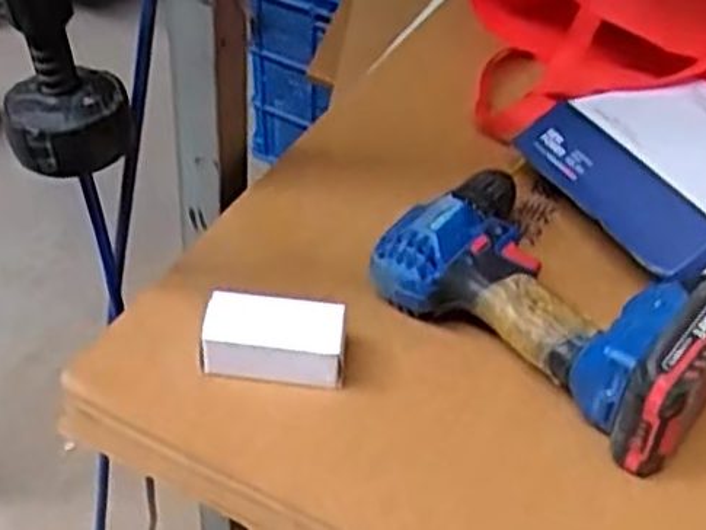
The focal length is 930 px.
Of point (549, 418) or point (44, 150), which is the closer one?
point (44, 150)

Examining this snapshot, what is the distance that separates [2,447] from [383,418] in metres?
1.25

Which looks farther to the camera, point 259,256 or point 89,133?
point 259,256

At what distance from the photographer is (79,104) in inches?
20.21

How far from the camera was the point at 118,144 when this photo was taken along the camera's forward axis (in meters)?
0.52

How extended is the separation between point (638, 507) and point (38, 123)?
0.40 m

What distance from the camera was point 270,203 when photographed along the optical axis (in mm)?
691

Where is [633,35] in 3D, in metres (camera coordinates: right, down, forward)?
(0.251, -0.205, 0.827)

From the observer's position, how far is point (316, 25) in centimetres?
201.4

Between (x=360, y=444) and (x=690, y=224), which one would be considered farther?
(x=690, y=224)

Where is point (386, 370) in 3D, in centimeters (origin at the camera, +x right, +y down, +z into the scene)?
(2.2, 6.8, 59.9)

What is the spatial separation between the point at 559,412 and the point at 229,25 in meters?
0.34

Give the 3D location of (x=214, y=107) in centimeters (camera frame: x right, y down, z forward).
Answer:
(-10.0, -11.4, 67.6)

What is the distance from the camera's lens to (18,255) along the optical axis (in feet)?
6.47

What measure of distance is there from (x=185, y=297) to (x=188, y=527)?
77.7 centimetres

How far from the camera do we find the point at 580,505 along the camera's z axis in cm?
53.0

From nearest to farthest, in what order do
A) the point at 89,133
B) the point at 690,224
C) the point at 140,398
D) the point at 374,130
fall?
the point at 89,133 < the point at 140,398 < the point at 690,224 < the point at 374,130

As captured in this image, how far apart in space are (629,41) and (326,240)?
1.174 feet

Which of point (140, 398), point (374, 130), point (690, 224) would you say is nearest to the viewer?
point (140, 398)

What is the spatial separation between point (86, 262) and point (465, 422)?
5.126ft

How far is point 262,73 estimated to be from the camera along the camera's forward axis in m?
2.20

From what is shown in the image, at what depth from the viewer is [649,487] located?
1.772ft

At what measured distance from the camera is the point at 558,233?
27.49 inches
